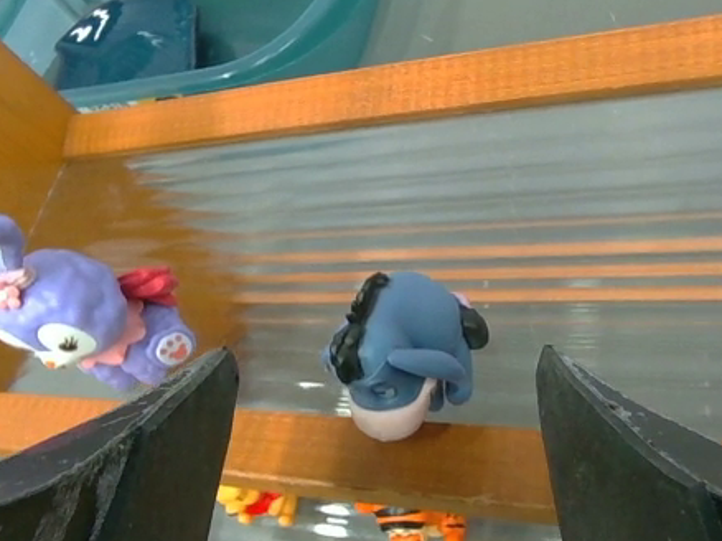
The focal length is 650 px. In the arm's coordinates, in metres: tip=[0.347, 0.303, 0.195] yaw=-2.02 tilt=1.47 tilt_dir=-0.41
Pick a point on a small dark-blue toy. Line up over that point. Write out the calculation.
Small dark-blue toy: at (401, 347)
Going straight down, the gripper lands at: (387, 365)
Offset right in the image ≈ 0.006 m
Offset up in the image ≈ -0.001 m
Image right, in the arm's axes = (cos(yaw), sin(yaw)) = (cos(-2.02), sin(-2.02)) = (-0.434, -0.901)
Image up, in the arm's axes = (-sin(yaw), cos(yaw)) = (0.901, -0.434)
Move = offset right · image right + offset up · image up = 0.006 · (-0.434, -0.901) + (-0.001) · (0.901, -0.434) = (-0.004, -0.005) m
New position = tip + move = (0.347, 0.303) + (-0.004, -0.005) = (0.343, 0.298) m
Length of the move = √((-0.004)² + (-0.005)²) = 0.006 m
Lined up to begin with (within 0.02 m)? 0.006 < 0.02, so yes
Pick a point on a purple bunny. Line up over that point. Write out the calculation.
Purple bunny: at (53, 304)
Going straight down, the gripper lands at: (387, 365)
Offset right in the image ≈ -0.081 m
Offset up in the image ≈ 0.019 m
Image right, in the arm's axes = (cos(yaw), sin(yaw)) = (cos(-2.02), sin(-2.02)) = (-0.434, -0.901)
Image up, in the arm's axes = (-sin(yaw), cos(yaw)) = (0.901, -0.434)
Move = offset right · image right + offset up · image up = -0.081 · (-0.434, -0.901) + 0.019 · (0.901, -0.434) = (0.052, 0.065) m
New position = tip + move = (0.347, 0.303) + (0.052, 0.065) = (0.399, 0.368) m
Length of the move = √(0.052² + 0.065²) = 0.083 m
Lined up to begin with (within 0.02 m)? 0.083 ≥ 0.02, so no
